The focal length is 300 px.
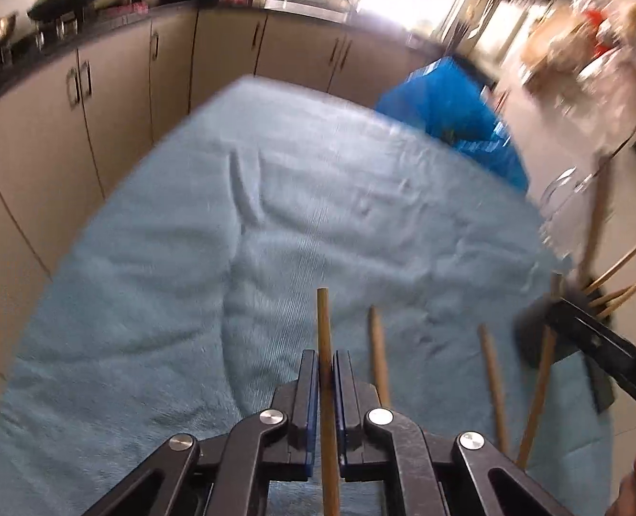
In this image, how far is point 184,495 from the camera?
0.154 ft

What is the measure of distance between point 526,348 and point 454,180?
0.273 m

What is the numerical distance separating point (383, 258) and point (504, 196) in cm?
35.4

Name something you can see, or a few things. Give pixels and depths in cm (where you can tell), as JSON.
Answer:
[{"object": "blue towel", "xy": [161, 274], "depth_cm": 19.6}, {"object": "thin wooden stick", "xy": [324, 317]}]

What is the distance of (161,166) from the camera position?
0.262 meters

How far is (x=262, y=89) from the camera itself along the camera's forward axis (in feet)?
1.393

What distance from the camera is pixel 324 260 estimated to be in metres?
0.247

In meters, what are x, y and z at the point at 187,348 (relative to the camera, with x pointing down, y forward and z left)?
(0.057, 0.172, 0.086)

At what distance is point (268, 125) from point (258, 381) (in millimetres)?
313

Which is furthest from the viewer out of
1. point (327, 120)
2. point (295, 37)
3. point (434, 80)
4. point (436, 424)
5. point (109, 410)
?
point (295, 37)

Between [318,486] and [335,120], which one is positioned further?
[335,120]

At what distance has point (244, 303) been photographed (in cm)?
20.3

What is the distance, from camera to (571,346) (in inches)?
7.94

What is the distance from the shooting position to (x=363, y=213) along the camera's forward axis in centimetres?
29.6

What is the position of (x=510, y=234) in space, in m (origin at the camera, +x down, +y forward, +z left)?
(-0.042, 0.376, -0.290)

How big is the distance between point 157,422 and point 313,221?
0.208 m

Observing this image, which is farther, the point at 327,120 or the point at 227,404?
the point at 327,120

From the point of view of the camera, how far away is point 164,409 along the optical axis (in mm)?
144
